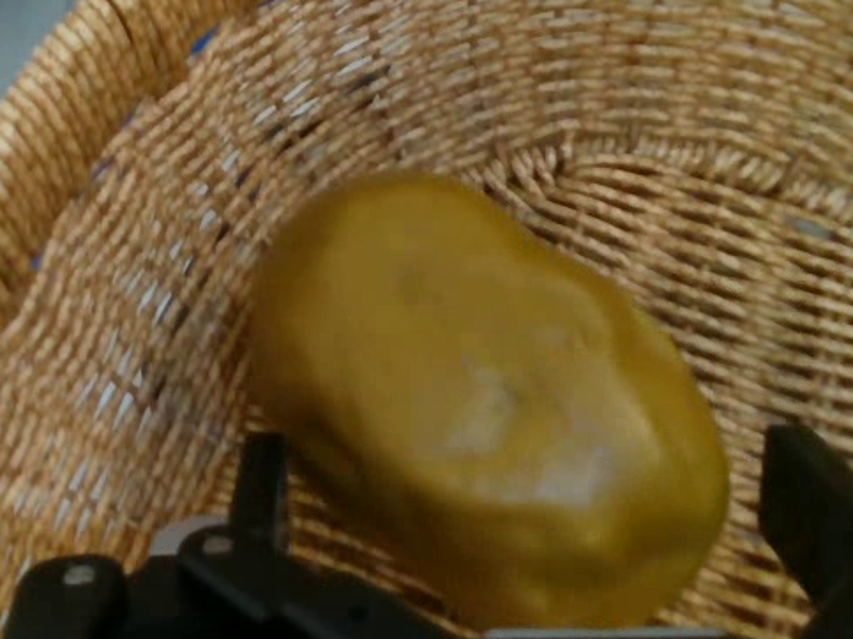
(1) Give me the width of the potato at x=490, y=390, please.
Solution: 6 centimeters
(2) Can you estimate how long the potato at x=490, y=390 is?
Solution: 9 centimeters
(3) Tell me how far into the scene the basket at x=75, y=295 sits, measured from the camera.
Solution: 20 centimeters
(4) Length of the straight line joining the potato at x=490, y=390 and the basket at x=75, y=295?
Solution: 8 centimeters
